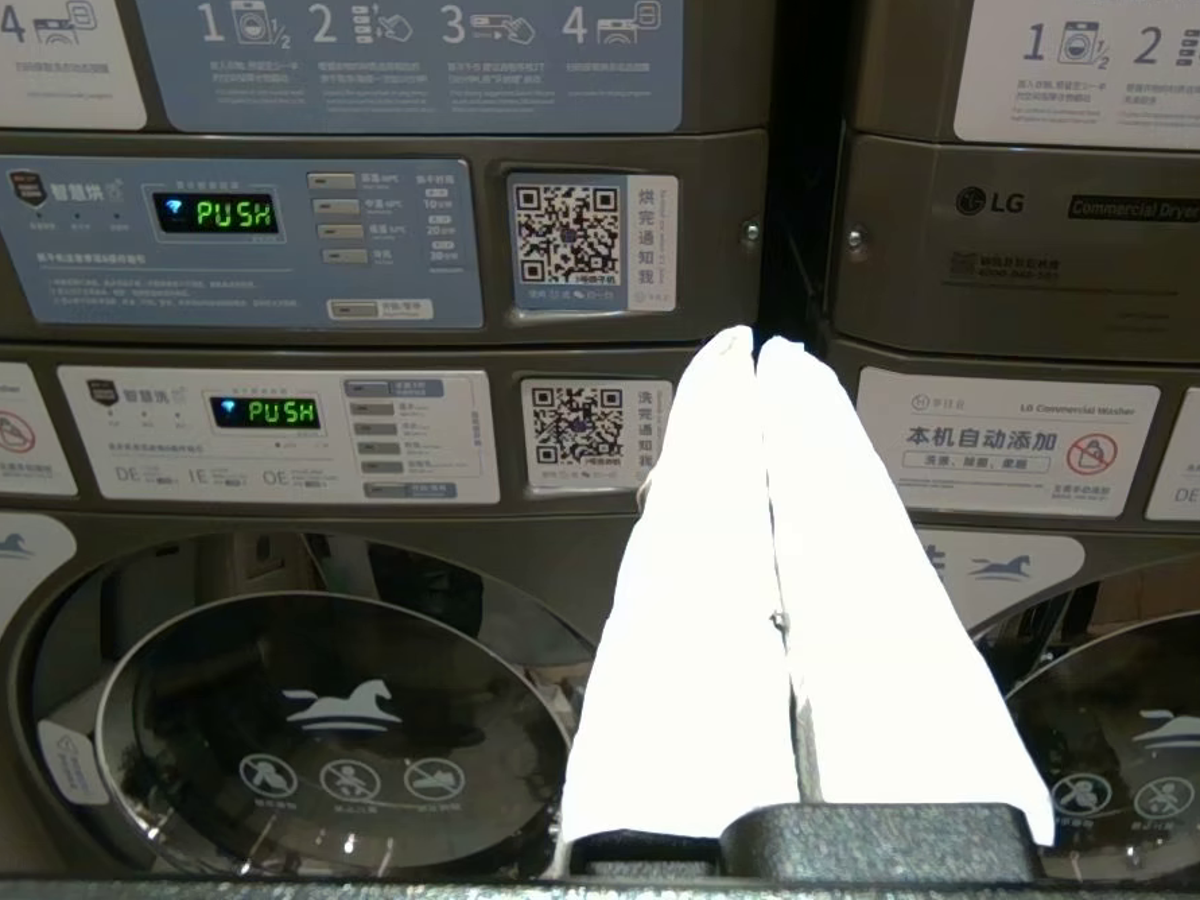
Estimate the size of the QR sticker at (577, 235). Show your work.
Physical size ≈ 6.3 cm
Endpoints: (516, 235), (621, 235)
Size in pixels = 621 - 516 = 105 px
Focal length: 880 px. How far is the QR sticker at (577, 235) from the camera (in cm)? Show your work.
Distance = focal length · physical size / size in pixels = 880 · 6.3 / 105 = 52.8 cm
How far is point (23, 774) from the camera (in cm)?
82.1
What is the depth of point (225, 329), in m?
0.559
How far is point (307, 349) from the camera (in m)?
0.567
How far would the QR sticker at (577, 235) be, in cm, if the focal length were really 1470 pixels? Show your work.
Distance = focal length · physical size / size in pixels = 1470 · 6.3 / 105 = 88.2 cm
